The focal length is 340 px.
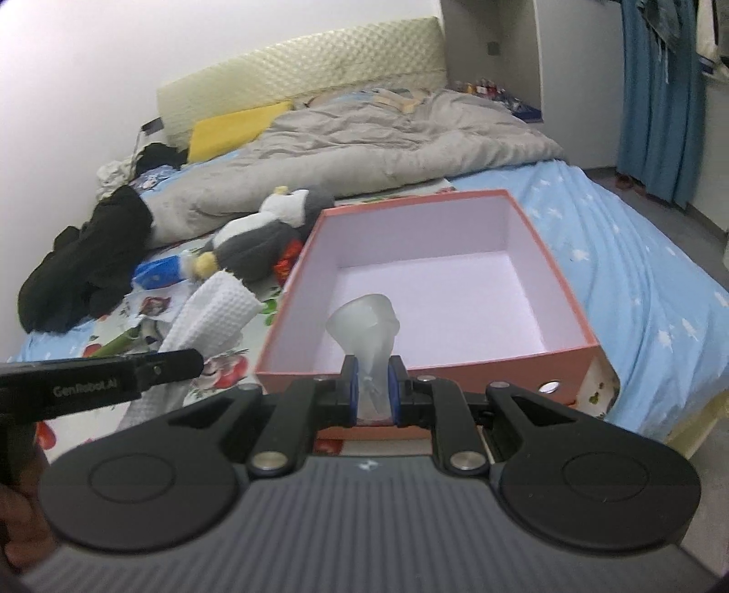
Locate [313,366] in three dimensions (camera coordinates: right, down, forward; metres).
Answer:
(-0.075, 0.110, 0.426)

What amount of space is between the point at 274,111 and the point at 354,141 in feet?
3.438

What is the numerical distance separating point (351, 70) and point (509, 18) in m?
1.049

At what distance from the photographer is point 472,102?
45.93 inches

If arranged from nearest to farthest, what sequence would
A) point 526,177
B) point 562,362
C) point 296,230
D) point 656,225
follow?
point 562,362 → point 296,230 → point 526,177 → point 656,225

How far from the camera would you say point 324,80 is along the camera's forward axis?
1.740m

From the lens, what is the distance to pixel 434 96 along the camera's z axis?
1.217 m

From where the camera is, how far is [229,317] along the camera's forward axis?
0.660 ft

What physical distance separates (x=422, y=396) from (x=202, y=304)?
17.5 cm

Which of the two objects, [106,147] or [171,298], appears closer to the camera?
[171,298]

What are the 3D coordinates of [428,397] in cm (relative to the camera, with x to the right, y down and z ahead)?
(1.7, 3.4, 9.3)

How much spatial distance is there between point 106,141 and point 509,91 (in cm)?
271.1

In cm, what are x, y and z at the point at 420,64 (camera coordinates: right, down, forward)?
(30.3, -131.7, 172.2)

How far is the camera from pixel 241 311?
20.5 cm

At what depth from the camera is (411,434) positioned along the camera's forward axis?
32.0cm

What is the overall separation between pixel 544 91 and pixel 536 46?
272 millimetres

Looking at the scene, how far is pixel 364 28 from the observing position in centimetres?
157.6

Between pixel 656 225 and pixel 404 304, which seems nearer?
pixel 404 304

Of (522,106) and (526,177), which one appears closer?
(526,177)

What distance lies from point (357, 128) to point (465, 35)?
137.5 cm

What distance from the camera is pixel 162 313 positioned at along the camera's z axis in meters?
0.497

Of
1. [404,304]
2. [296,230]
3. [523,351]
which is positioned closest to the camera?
[523,351]

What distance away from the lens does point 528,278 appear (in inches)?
17.38
